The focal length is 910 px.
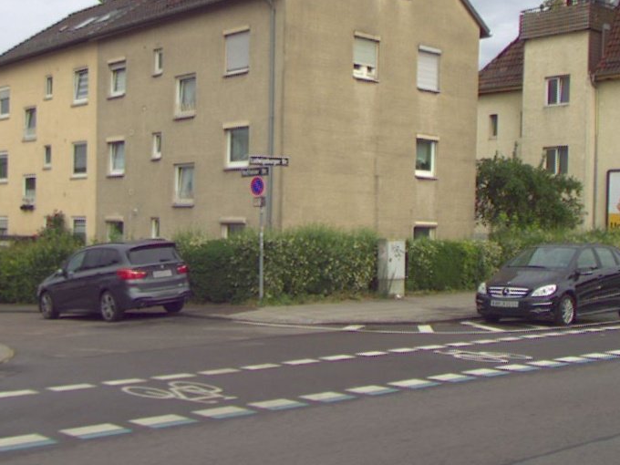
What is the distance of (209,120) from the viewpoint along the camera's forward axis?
27520 millimetres

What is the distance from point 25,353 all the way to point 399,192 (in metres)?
17.9

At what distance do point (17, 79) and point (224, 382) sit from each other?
98.9 ft

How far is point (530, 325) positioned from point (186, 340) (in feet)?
22.0

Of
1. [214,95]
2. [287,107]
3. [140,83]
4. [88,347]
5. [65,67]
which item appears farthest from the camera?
[65,67]

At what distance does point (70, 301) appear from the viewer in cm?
1968

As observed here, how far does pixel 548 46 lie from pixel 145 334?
112ft

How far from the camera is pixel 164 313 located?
19.5 m

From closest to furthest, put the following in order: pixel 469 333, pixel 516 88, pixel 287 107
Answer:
1. pixel 469 333
2. pixel 287 107
3. pixel 516 88

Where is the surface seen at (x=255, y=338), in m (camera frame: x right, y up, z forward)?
(-0.87, -1.61, 14.24)

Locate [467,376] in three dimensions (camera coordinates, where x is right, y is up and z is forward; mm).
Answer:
(1768, -1583, 10668)

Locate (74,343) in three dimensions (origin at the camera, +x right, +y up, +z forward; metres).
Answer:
(-3.64, -1.66, 13.66)

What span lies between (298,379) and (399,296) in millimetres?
12353

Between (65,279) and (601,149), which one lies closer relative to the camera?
(65,279)

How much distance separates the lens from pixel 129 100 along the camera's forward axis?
30.6 metres

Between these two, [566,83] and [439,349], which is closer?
[439,349]

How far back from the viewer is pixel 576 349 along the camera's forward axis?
1363 cm

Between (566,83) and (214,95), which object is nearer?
(214,95)

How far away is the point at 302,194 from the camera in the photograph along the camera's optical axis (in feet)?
84.2

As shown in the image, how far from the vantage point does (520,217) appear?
105 ft

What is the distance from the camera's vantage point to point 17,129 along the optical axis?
3662 cm

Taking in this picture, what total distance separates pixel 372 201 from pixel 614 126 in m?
18.5

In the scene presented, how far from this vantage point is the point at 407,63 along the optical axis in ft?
94.3
